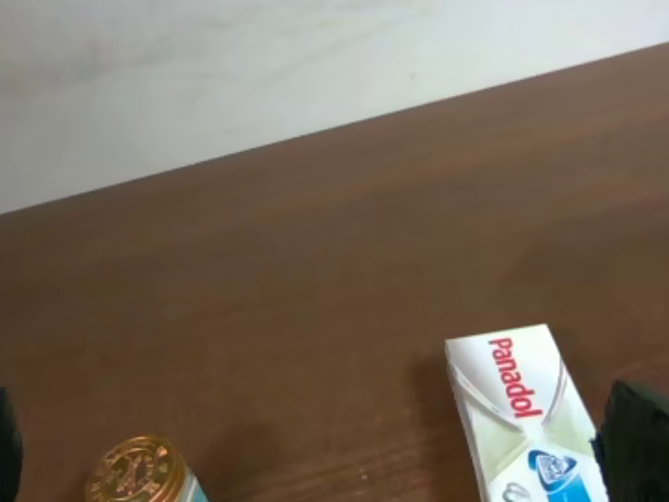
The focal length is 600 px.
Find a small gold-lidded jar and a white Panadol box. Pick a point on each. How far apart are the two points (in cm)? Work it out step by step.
Small gold-lidded jar: pixel (147, 489), depth ≈ 23.4 cm
White Panadol box: pixel (525, 436), depth ≈ 24.3 cm
Gap in the image plane ≈ 15.2 cm
Depth gap = 24.3 - 23.4 = 0.9 cm
Total distance = √(gap in the image plane² + depth gap²) = √(15.2² + 0.9²) = 15.2 cm
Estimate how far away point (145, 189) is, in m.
0.613
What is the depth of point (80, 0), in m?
0.560
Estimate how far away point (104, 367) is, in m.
0.387
